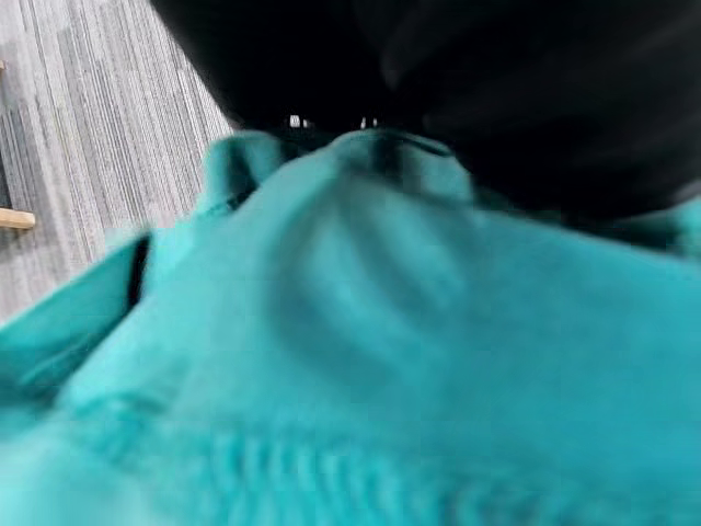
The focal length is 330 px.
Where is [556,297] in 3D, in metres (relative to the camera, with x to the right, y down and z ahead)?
(0.037, 0.005, 0.063)

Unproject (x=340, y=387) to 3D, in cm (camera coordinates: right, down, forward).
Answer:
(-0.4, 2.1, 6.1)

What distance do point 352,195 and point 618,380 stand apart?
6.9cm

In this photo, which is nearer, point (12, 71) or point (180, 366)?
point (180, 366)

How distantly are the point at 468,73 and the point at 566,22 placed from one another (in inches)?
0.61

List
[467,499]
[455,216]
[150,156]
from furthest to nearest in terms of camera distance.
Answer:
[150,156], [455,216], [467,499]

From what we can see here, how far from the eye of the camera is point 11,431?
6.5cm

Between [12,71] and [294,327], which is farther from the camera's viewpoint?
[12,71]

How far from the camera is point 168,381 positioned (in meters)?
0.06

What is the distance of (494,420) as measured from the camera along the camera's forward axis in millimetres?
59

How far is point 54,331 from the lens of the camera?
73mm

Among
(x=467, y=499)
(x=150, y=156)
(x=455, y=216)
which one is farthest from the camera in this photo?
(x=150, y=156)

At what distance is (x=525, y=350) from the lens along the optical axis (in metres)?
0.06

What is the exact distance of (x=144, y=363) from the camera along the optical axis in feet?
0.21

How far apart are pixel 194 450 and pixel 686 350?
90mm

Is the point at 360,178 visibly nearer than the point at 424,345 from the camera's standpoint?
No

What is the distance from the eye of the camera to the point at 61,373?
0.07 m

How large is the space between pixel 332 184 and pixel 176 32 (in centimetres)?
5.1

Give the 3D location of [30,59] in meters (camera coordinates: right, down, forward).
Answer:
(-0.789, -0.512, 0.778)

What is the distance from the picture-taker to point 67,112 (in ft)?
2.48

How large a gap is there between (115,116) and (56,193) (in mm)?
237

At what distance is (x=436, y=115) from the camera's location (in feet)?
0.21

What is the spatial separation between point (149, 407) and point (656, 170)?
4.45 inches
